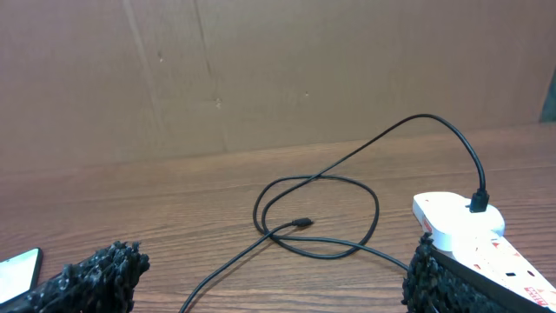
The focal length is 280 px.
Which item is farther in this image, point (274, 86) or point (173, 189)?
point (274, 86)

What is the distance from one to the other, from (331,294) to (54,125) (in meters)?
0.730

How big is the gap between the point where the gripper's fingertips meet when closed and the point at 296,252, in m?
0.266

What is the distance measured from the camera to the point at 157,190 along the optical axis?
0.535 meters

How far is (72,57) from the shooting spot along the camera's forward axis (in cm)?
59.7

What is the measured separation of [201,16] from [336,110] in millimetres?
329

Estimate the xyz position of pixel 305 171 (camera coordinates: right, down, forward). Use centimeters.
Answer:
(5.5, 3.0, 52.2)

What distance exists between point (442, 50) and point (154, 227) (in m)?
0.602

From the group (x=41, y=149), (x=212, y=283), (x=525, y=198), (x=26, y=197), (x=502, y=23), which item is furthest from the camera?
(x=41, y=149)

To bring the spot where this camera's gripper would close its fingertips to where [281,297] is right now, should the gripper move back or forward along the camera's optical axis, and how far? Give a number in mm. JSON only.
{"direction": "forward", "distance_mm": 198}

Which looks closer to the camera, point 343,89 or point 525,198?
point 525,198

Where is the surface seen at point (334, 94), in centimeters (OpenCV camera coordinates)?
(12.1, -12.6, 58.4)

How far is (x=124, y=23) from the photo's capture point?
0.561 m

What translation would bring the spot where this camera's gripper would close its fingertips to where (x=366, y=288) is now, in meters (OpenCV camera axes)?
(0.093, 0.102, 0.193)

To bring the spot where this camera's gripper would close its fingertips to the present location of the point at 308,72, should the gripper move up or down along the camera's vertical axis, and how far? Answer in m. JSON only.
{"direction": "up", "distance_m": 0.202}

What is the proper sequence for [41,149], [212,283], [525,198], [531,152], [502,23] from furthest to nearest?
[41,149] → [502,23] → [531,152] → [525,198] → [212,283]

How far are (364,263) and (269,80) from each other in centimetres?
40.0

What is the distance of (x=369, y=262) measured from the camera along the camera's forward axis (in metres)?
0.317

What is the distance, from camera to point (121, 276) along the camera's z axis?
8.4 centimetres

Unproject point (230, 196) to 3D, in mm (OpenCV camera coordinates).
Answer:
(-77, 69, 483)

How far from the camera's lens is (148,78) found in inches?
23.73

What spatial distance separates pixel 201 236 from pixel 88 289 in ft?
1.122

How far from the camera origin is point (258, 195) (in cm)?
47.3

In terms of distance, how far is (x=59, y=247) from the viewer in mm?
418

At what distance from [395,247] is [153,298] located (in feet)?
0.930

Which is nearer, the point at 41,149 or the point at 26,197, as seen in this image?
the point at 26,197

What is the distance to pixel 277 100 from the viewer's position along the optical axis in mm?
599
